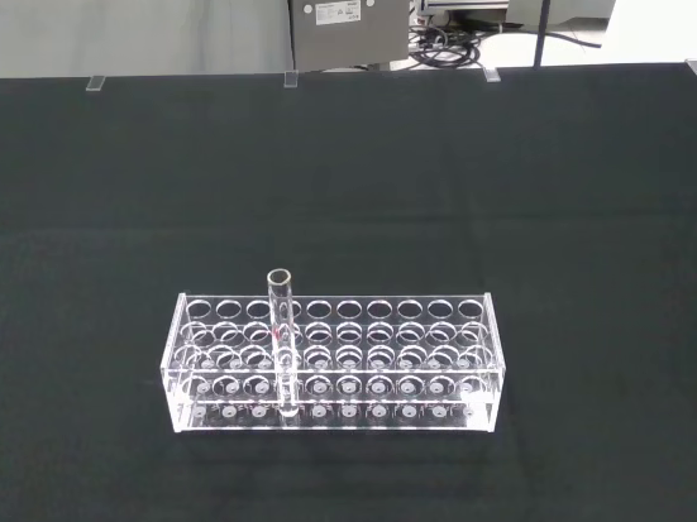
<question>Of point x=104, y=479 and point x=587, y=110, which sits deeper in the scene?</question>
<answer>point x=587, y=110</answer>
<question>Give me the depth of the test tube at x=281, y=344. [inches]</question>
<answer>22.0</answer>
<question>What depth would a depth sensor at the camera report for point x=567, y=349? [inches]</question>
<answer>26.6</answer>
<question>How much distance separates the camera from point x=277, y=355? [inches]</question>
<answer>22.3</answer>
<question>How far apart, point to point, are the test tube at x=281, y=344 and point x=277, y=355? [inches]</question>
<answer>0.4</answer>
